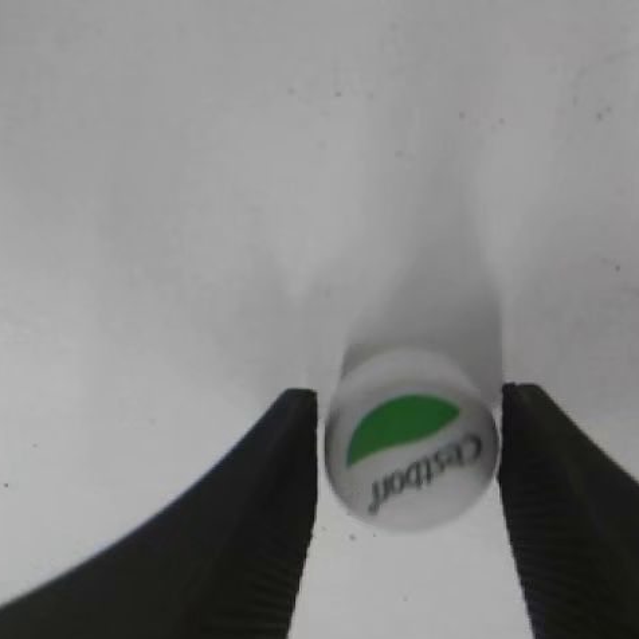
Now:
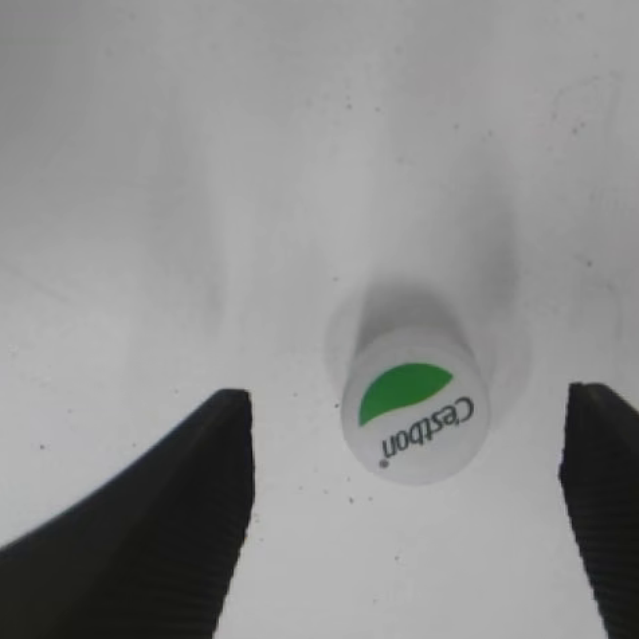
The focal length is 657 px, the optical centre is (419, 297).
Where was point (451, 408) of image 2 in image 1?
[456, 447]
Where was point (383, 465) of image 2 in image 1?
[373, 511]
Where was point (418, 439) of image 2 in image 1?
[415, 482]
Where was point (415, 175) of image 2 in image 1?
[410, 171]
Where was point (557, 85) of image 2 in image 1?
[577, 61]
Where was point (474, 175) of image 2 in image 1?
[480, 169]
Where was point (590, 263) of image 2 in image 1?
[616, 270]
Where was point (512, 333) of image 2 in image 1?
[526, 353]
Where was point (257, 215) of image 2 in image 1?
[224, 221]
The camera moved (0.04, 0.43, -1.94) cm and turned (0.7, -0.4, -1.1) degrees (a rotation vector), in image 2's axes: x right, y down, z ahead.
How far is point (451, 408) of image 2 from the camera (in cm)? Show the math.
Same point in image 1: (456, 447)
Lens distortion: small
Without the rotation = (456, 447) rotated by (-0.7, 0.4, 1.1) degrees = (458, 456)
Parallax in y = 456 - 408 = 48 px
Pixels from centre = 456 - 297 = 159 px
Depth = (focal length * move down - pixels from centre * move ahead) / parallax = (657 * 0.43 - 159 * (-1.94)) / 48 = (282.51 - (-308.46)) / 48 = 590.97 / 48 = 12.3 cm
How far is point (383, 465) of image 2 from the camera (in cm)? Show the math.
Same point in image 1: (373, 511)
Lens distortion: small
Without the rotation = (373, 511) rotated by (-0.7, 0.4, 1.1) degrees = (373, 519)
Parallax in y = 519 - 465 = 54 px
Pixels from centre = 519 - 297 = 222 px
Depth = (focal length * move down - pixels from centre * move ahead) / parallax = (657 * 0.43 - 222 * (-1.94)) / 54 = (282.51 - (-430.68)) / 54 = 713.19 / 54 = 13.2 cm
